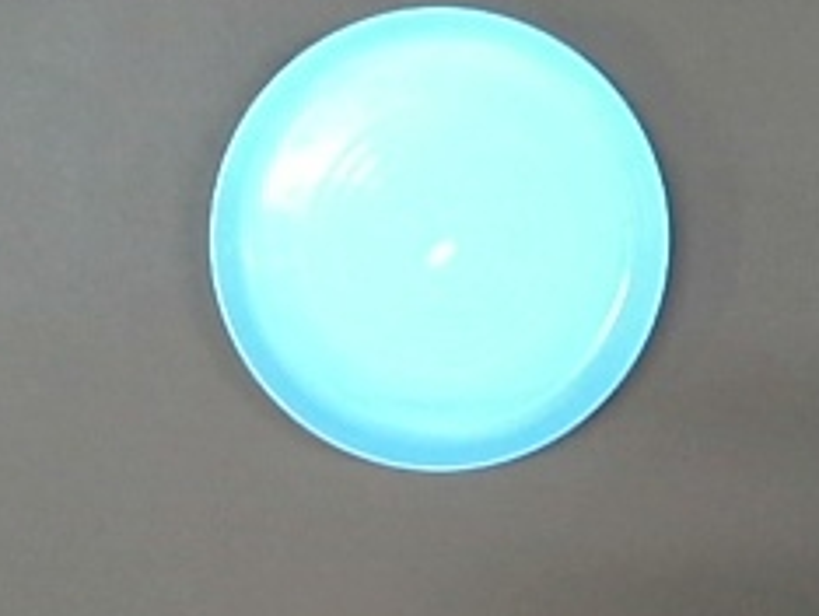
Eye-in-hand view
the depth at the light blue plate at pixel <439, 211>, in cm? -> 55.6
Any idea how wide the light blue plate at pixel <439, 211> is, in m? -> 0.184
